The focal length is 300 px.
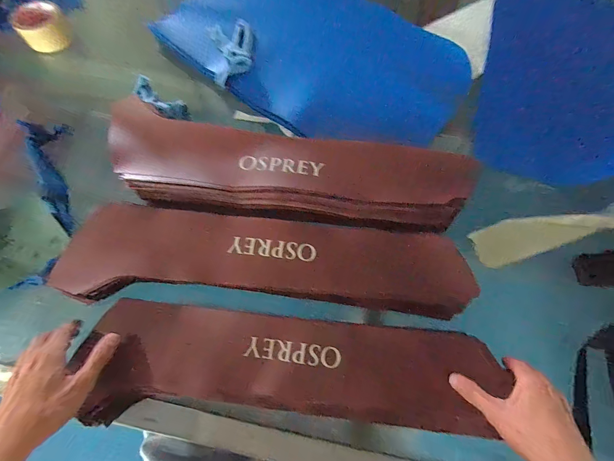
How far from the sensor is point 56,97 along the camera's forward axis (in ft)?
2.409

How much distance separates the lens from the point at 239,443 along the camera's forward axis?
0.419 meters

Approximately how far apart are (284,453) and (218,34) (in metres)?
0.778

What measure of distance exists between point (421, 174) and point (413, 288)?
6.86 inches

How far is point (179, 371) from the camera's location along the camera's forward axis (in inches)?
15.43

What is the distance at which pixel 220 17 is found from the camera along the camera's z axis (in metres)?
0.627

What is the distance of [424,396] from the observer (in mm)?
409

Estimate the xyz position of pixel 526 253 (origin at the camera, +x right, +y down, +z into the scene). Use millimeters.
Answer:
(358, 38, 483)

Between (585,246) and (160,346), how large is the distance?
66.4cm

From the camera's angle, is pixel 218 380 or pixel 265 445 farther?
pixel 265 445

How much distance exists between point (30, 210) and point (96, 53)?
0.501 meters

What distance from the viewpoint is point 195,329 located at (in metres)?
0.398

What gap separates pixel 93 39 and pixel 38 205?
51.0 centimetres

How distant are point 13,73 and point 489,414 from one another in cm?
103.6

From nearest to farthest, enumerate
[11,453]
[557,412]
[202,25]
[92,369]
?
1. [11,453]
2. [557,412]
3. [92,369]
4. [202,25]

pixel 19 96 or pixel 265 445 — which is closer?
pixel 265 445

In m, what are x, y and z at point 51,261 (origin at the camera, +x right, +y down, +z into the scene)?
(-0.387, 0.048, 0.448)

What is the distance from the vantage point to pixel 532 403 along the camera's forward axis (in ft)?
1.028

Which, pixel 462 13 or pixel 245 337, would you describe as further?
pixel 462 13

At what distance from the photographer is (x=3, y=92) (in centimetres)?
63.1

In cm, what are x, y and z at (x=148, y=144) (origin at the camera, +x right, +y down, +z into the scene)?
(-23.7, -12.8, 44.2)

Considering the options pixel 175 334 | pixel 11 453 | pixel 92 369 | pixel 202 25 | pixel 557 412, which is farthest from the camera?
pixel 202 25

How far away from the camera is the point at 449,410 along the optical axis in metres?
0.397
